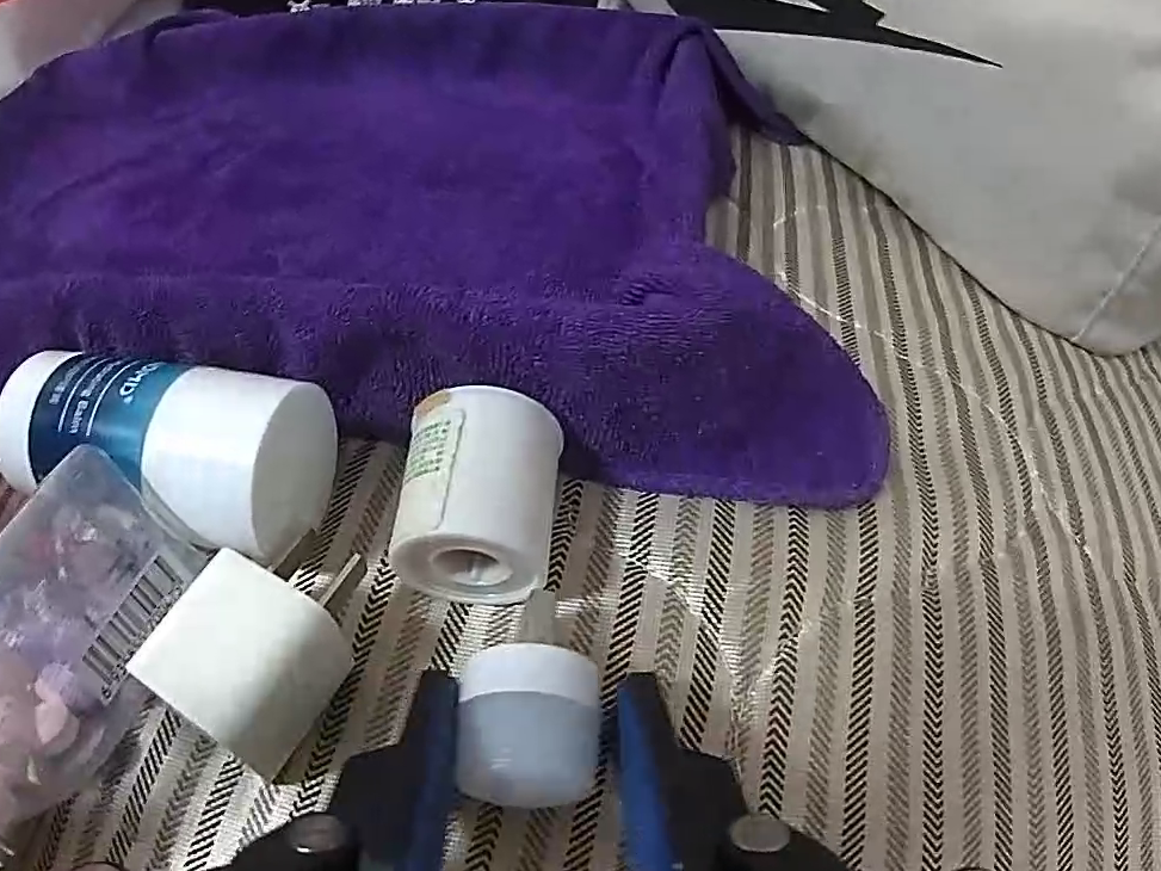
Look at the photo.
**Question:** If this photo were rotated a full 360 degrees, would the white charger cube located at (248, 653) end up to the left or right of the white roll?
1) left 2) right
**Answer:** 1

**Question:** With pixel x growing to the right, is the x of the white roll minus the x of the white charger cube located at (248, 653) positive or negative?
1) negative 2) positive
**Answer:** 2

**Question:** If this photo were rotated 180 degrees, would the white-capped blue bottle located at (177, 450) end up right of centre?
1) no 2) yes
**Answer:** 2

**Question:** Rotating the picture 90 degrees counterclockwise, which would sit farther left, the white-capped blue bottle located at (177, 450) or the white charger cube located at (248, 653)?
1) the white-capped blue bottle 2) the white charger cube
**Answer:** 1

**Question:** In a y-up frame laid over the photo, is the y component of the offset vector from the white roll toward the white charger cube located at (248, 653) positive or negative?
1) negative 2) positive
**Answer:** 1

